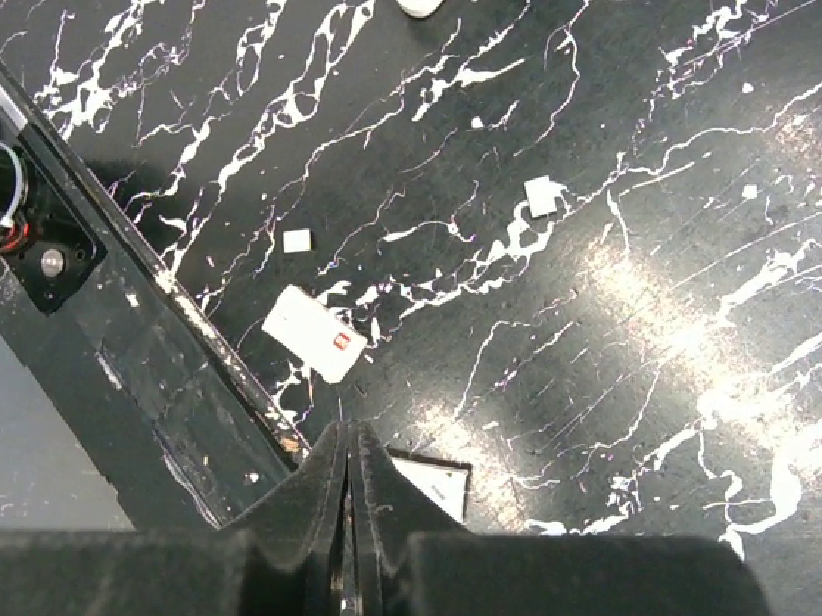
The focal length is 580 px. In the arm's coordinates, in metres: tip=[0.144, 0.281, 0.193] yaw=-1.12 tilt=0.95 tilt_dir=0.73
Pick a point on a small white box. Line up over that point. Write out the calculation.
Small white box: at (299, 320)
Spot straight below the gripper: (468, 405)
Gap right in the image ≈ -0.091 m
Gap up in the image ≈ 0.048 m
Image right, in the arm's axes = (cos(yaw), sin(yaw)) = (cos(-1.12), sin(-1.12)) = (0.436, -0.900)
Image up, in the arm's axes = (-sin(yaw), cos(yaw)) = (0.900, 0.436)
Move = gap right × image right + gap up × image up = -0.091 × (0.436, -0.900) + 0.048 × (0.900, 0.436) = (0.004, 0.103) m
New position = tip + move = (0.144, 0.281) + (0.004, 0.103) = (0.148, 0.384) m
Length of the move = √(0.004² + 0.103²) = 0.103 m
Lined up to begin with (within 0.02 m)? 0.103 ≥ 0.02, so no
